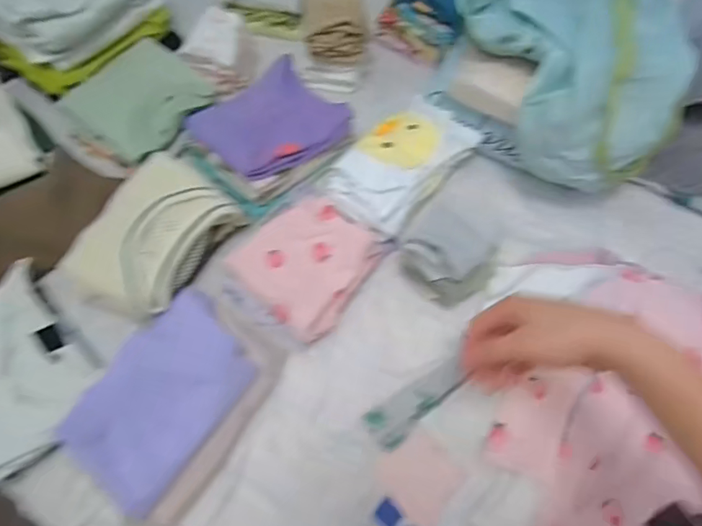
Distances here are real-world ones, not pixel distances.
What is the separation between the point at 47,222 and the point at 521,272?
64.5 cm

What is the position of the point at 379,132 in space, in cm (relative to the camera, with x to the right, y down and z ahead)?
(4.2, -19.1, 66.8)

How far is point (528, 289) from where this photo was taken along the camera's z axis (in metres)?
0.61

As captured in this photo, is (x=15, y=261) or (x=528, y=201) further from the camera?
(x=528, y=201)

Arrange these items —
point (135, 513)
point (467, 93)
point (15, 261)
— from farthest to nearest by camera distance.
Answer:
point (467, 93) → point (15, 261) → point (135, 513)

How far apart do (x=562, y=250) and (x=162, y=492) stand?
0.63m

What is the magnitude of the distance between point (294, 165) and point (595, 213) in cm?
47.1

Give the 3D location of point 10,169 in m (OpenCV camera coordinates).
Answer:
(-0.498, -0.136, 0.666)

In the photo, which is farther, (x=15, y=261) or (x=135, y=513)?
(x=15, y=261)

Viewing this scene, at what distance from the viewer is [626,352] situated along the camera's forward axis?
310mm

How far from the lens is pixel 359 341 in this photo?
0.60 metres

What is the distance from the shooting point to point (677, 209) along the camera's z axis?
719mm

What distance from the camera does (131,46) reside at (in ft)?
2.40

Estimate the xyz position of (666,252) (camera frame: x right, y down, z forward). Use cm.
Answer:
(48.3, -1.6, 69.9)

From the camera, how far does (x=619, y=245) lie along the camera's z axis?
69.7 cm

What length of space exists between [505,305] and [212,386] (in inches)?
13.79

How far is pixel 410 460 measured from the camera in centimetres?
53.7

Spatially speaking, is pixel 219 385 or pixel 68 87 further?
pixel 68 87

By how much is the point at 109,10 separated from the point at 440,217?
596 millimetres

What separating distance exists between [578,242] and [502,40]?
32.1cm

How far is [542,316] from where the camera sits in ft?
1.13

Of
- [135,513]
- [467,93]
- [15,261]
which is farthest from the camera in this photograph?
[467,93]

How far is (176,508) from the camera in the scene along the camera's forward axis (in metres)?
0.51
